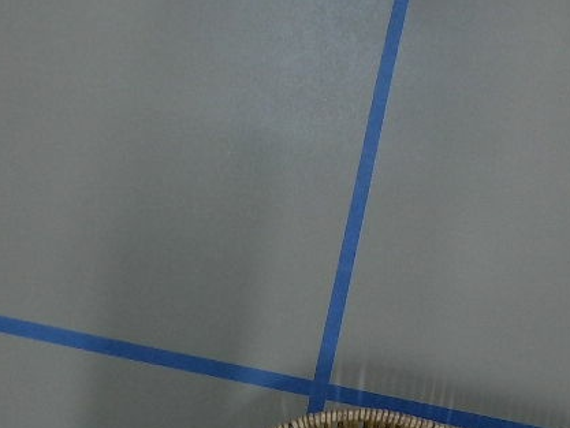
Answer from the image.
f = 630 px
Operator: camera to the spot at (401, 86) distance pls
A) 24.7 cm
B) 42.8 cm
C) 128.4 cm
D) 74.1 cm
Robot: B) 42.8 cm
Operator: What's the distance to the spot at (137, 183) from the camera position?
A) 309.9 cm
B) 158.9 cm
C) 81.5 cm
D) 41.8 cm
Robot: D) 41.8 cm
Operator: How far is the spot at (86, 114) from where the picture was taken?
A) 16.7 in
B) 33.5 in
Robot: A) 16.7 in
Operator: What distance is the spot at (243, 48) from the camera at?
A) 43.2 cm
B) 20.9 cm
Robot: A) 43.2 cm
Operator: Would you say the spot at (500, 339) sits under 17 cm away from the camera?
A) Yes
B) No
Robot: B) No
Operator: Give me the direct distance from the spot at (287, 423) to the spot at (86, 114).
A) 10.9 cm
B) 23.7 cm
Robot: B) 23.7 cm
